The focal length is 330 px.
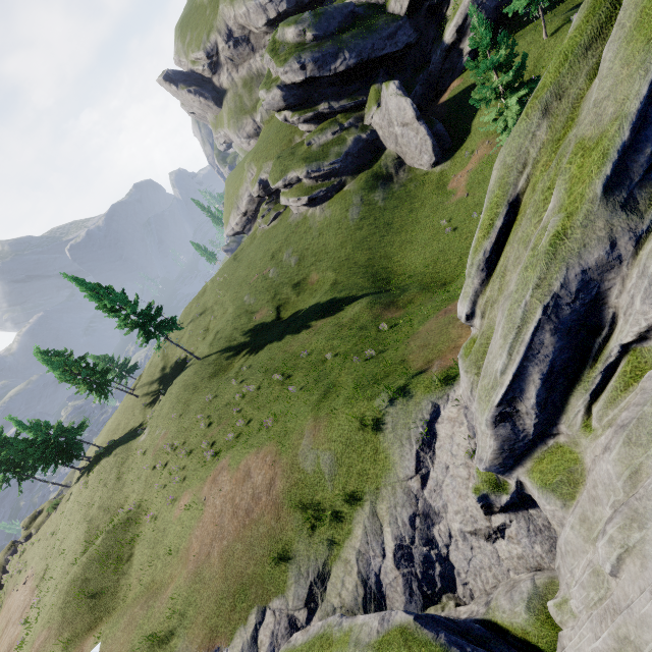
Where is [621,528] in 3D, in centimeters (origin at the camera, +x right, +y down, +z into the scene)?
(496, 339, 546)

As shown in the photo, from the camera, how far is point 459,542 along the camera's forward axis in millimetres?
11125

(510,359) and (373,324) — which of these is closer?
(510,359)

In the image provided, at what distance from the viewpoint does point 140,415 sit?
44.5 meters

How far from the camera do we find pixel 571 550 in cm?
748

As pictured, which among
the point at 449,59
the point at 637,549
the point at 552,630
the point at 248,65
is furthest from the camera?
the point at 248,65

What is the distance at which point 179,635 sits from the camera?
1509 centimetres

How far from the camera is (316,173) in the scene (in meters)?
40.2

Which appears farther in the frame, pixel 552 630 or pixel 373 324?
pixel 373 324

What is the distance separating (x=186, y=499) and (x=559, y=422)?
22466 millimetres

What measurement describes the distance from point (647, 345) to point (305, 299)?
102ft

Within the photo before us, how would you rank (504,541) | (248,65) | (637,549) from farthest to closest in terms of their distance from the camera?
1. (248,65)
2. (504,541)
3. (637,549)

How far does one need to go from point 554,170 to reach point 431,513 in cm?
1126

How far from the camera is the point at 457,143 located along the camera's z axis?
1296 inches

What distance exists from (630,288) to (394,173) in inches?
1436

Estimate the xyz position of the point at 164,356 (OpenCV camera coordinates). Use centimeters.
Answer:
(-2532, 471, 5112)

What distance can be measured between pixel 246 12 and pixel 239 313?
4923 centimetres

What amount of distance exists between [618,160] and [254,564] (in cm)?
1886

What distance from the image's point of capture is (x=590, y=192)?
17.8ft

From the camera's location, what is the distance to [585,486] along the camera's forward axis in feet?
24.1

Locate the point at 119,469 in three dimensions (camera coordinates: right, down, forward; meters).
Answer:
(-21.24, 14.74, 33.56)

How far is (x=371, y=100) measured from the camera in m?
37.1
